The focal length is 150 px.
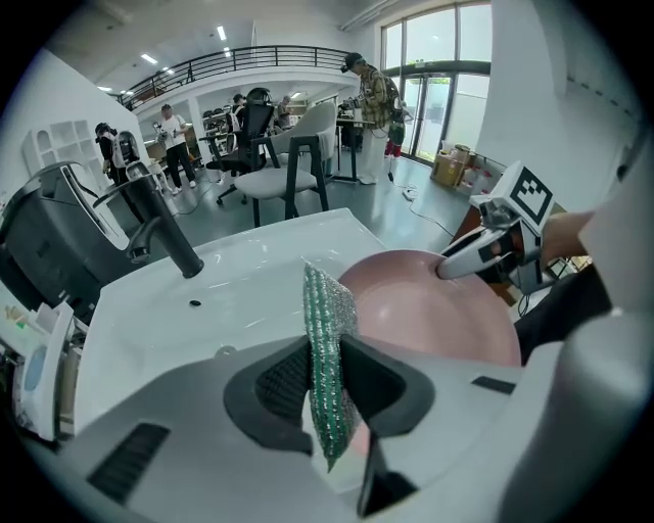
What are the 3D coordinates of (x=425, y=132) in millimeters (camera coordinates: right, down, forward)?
(2468, -3157, 2726)

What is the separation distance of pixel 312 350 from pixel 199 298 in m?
0.225

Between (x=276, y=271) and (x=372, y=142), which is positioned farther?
(x=372, y=142)

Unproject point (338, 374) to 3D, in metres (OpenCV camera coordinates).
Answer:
(0.009, 0.079, 0.091)

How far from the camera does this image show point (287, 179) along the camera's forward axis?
1.767 feet

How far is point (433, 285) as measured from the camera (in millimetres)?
189

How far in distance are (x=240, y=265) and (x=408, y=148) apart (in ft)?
15.570

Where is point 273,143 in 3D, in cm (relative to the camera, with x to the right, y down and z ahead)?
(-30.9, -69.5, 76.1)

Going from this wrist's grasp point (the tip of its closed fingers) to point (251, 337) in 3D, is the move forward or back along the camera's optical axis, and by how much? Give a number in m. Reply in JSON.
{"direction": "forward", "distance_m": 0.071}

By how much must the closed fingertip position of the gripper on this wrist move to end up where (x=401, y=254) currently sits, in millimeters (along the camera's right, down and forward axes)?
(96, -61, 88)

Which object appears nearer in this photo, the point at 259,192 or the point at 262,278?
the point at 262,278

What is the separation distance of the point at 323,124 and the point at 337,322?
833 mm

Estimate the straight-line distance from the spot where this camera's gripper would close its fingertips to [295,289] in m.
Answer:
0.129

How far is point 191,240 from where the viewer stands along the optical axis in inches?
44.98

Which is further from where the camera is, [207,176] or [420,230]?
[207,176]

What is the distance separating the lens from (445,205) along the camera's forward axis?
1.553 m

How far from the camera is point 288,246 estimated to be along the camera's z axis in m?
0.280

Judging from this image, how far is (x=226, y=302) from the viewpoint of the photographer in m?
0.206

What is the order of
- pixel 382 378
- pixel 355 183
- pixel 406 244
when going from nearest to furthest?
pixel 382 378, pixel 406 244, pixel 355 183

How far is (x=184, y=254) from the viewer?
20.6 cm

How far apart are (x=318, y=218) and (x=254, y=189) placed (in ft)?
1.374

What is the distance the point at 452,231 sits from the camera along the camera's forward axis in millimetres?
1222

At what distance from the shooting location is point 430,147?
2.789 m

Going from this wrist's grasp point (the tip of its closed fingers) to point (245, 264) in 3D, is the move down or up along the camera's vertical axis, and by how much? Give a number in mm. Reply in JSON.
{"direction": "up", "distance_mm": 46}

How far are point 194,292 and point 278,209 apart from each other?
4.197 feet

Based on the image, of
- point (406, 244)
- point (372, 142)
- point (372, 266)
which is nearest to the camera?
point (372, 266)

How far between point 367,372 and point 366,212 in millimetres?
1475
